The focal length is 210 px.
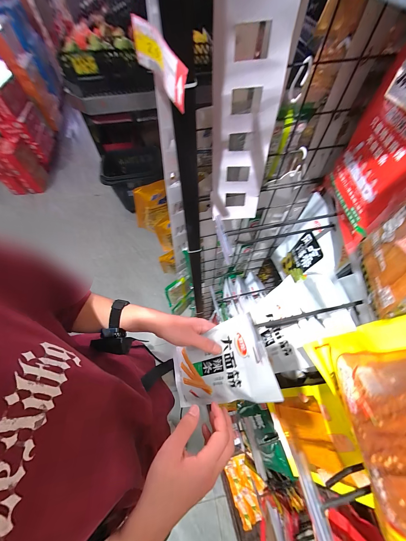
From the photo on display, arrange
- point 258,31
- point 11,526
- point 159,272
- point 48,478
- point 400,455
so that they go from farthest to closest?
point 159,272 → point 258,31 → point 48,478 → point 11,526 → point 400,455

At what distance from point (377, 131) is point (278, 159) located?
14.8 centimetres

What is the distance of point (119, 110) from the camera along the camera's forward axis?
1523 mm

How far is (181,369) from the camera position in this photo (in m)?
0.440

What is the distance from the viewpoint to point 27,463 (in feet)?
0.645

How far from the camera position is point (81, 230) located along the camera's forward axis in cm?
193.5

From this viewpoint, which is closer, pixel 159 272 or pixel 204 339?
pixel 204 339

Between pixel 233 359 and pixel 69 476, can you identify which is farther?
pixel 233 359

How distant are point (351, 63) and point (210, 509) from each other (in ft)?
5.438

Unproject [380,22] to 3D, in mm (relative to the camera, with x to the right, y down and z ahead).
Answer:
(211, -294, 249)

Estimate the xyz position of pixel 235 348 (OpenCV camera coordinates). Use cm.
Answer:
(5.4, 12.9, 35.0)

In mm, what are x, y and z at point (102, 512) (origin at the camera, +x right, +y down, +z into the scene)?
(-113, 272, 237)

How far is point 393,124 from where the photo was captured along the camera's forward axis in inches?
9.92

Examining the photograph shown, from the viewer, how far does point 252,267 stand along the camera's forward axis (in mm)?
767

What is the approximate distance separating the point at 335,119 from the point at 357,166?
11.8cm

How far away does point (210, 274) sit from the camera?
0.732 metres

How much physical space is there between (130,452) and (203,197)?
1.425 feet

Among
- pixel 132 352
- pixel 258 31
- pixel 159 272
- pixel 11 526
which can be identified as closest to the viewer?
pixel 11 526

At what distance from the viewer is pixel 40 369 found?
21.9 cm

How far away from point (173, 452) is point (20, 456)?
0.171 metres

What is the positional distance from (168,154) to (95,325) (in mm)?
332

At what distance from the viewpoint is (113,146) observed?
6.053 ft

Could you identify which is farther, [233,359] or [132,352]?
[132,352]
